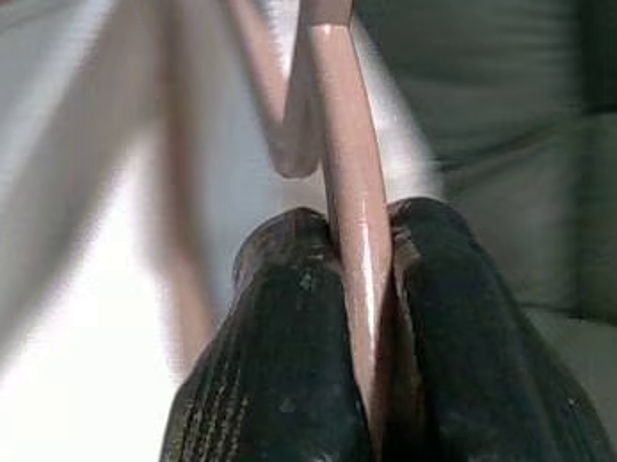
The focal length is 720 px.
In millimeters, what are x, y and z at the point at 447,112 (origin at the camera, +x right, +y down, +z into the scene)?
(160, -137, 824)

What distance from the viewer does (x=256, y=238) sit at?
8.4cm

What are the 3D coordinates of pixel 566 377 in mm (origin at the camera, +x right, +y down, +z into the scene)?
(23, 13, 65)

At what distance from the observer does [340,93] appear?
86mm

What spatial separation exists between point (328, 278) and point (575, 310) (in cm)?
81.2

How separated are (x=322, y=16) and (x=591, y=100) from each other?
2.589 ft

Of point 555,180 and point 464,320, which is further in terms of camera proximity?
point 555,180

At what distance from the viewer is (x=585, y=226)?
816 millimetres

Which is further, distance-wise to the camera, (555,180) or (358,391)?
(555,180)

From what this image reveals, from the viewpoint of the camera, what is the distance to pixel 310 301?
0.222 ft

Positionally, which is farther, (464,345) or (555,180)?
(555,180)

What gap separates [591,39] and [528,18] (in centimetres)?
7.4

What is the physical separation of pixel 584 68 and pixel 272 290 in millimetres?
809

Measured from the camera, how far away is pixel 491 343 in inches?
2.52

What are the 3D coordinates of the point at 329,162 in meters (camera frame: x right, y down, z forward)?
(0.002, -0.008, 0.083)

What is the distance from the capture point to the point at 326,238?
80mm

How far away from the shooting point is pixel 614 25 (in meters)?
0.77

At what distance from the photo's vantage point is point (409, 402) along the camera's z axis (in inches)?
2.57

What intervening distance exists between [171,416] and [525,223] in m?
0.80

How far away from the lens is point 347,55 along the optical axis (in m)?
0.09
